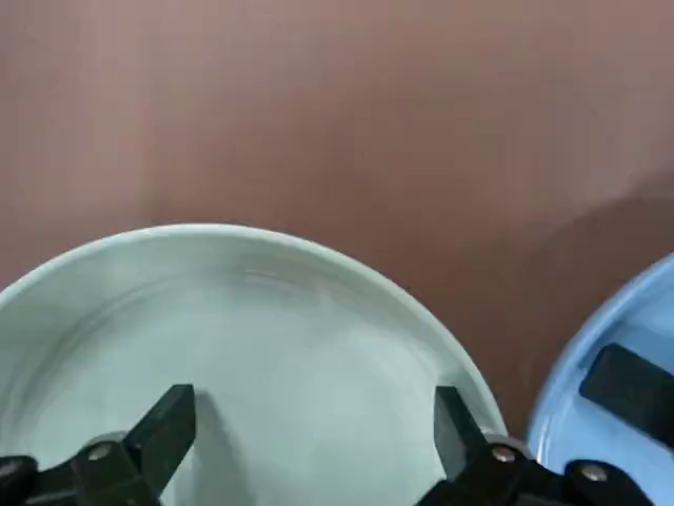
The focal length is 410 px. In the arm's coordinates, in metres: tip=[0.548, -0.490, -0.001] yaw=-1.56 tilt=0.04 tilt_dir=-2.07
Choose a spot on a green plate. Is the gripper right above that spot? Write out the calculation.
Green plate: pixel (263, 338)
Going straight down, the gripper lands at: (317, 391)
Offset right in the image ≈ -0.019 m
Offset up in the image ≈ 0.023 m
Image right, in the arm's axes = (cos(yaw), sin(yaw)) = (cos(-1.56), sin(-1.56)) = (0.011, -1.000)
Image up, in the arm's axes = (-sin(yaw), cos(yaw)) = (1.000, 0.011)
Move = offset right × image right + offset up × image up = -0.019 × (0.011, -1.000) + 0.023 × (1.000, 0.011) = (0.023, 0.019) m
New position = tip + move = (0.548, -0.490) + (0.023, 0.019) = (0.571, -0.471) m
Distance to move = √(0.023² + 0.019²) = 0.030 m
Lined up (within 0.02 m)? 0.030 ≥ 0.02, so no
